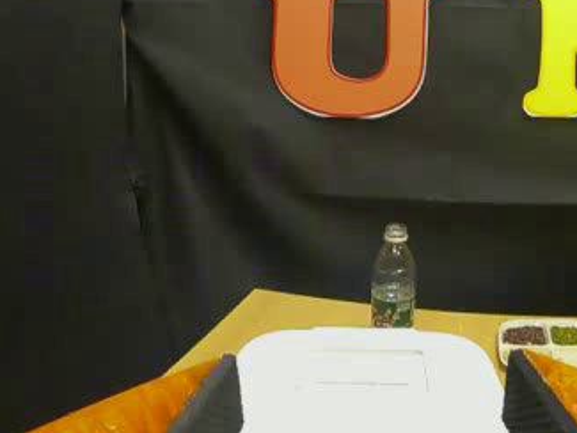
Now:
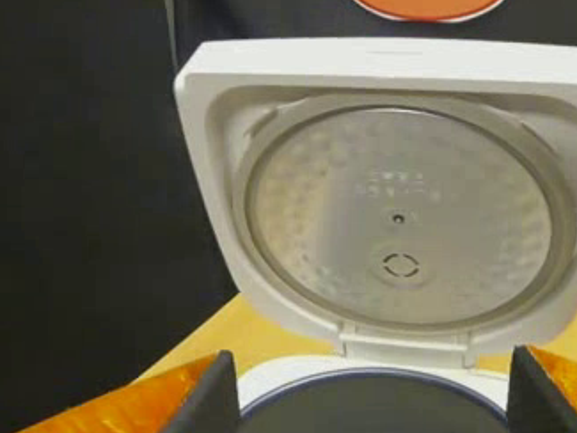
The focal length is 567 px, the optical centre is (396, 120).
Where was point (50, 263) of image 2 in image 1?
[18, 319]
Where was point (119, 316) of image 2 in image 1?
[76, 371]
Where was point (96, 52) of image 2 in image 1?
[64, 131]
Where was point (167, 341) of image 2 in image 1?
hidden
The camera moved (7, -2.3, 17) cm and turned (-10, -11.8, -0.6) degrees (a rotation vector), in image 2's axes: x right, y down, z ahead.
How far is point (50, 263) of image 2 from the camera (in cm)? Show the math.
Same point in image 1: (18, 319)
Lens distortion: too large to triangulate
Estimated depth ~ 72.8 cm
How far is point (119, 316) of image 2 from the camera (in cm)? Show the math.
Same point in image 1: (76, 371)
Lens distortion: too large to triangulate
Estimated depth ~ 83.6 cm
